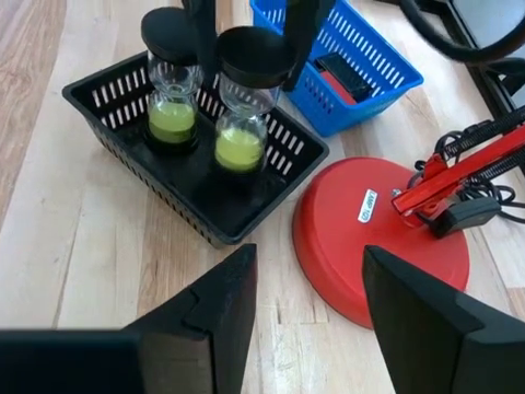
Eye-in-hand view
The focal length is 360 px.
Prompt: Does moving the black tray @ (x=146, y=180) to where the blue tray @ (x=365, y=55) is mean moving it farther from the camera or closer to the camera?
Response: farther

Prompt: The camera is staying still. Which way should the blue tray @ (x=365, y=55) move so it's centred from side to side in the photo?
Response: left

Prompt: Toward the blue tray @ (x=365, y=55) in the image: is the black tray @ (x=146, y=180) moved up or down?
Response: up

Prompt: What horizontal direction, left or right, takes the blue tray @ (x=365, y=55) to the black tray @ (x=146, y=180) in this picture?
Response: left

